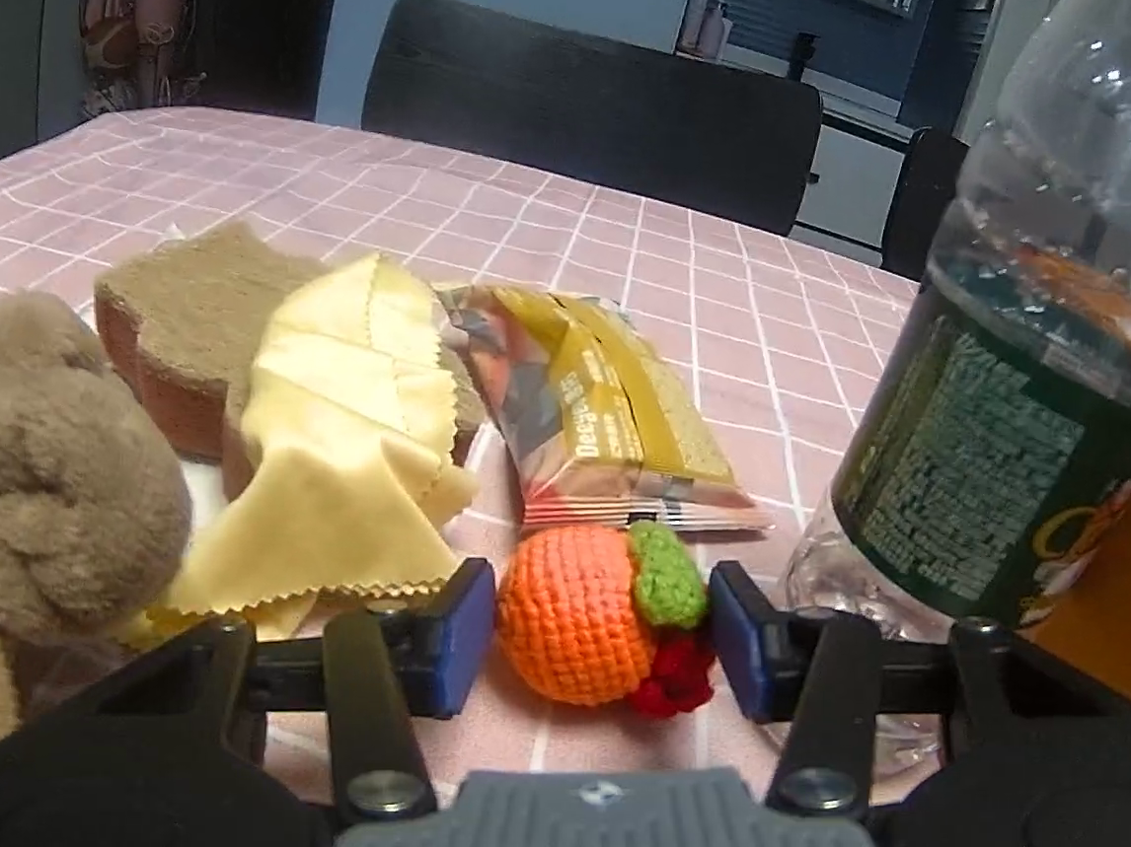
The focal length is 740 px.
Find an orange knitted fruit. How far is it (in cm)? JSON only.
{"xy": [568, 629], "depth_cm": 14.2}
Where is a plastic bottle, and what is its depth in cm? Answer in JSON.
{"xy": [1100, 233], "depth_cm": 9.9}
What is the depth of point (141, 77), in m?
2.157
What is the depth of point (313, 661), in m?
0.089
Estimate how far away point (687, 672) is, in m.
0.143
